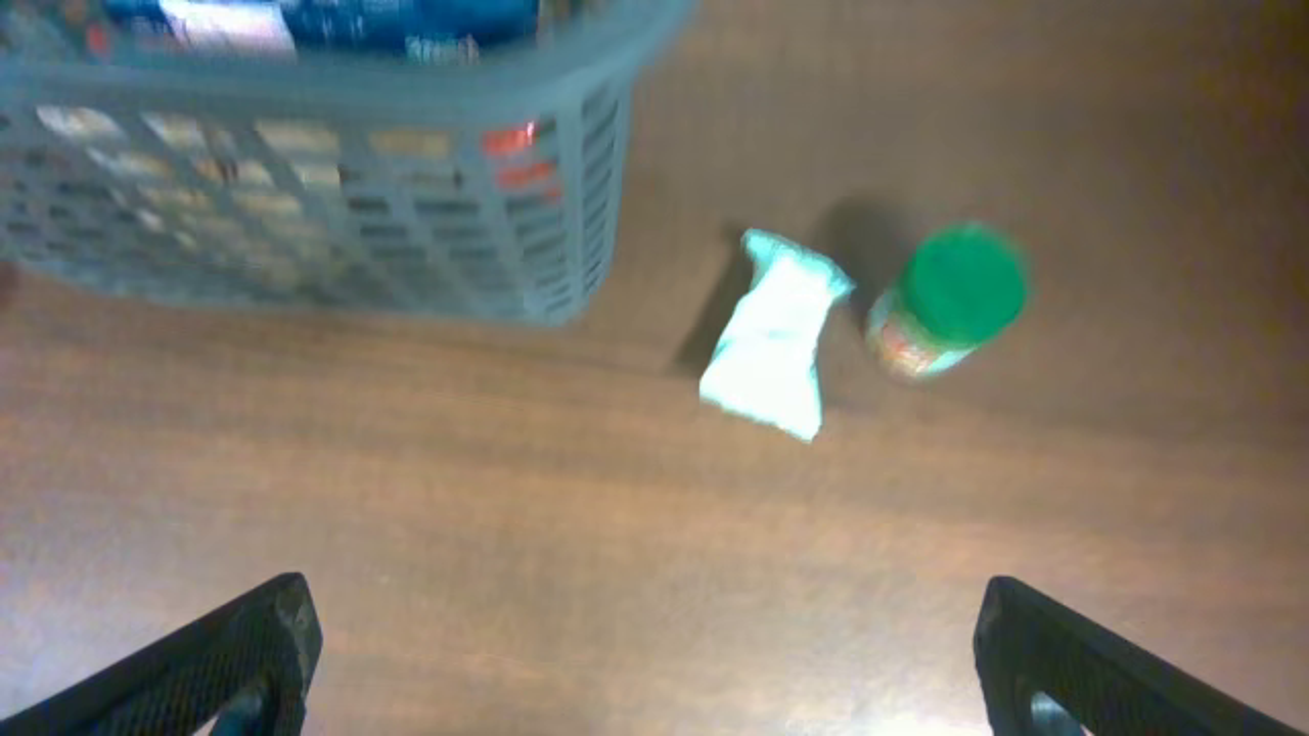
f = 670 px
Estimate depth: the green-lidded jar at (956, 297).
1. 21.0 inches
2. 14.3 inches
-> 2
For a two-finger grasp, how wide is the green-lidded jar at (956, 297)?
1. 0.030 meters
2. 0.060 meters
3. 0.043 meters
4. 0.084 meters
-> 2
